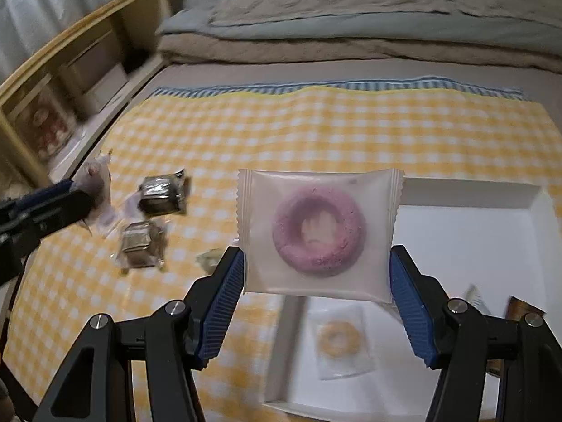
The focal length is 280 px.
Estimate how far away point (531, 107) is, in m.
0.439
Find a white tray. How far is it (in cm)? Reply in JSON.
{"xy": [495, 236], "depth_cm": 29.7}
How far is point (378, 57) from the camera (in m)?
0.674
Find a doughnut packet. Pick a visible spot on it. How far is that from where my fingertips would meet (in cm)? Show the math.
Where the fingertips would meet: pixel (315, 257), depth ≈ 12.9 cm
Doughnut packet: pixel (316, 234), depth ≈ 10.5 cm
Forward = object depth − fingertip depth = 10.5 − 12.9 = -2.4 cm
Right of the fingertips ≈ 0.0 cm
Down from the fingertips ≈ -1.6 cm
Total distance = √(forward² + right² + down²) = √((-2.4)² + 0.0² + (-1.6)²) = 2.9 cm
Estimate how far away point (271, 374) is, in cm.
20.9
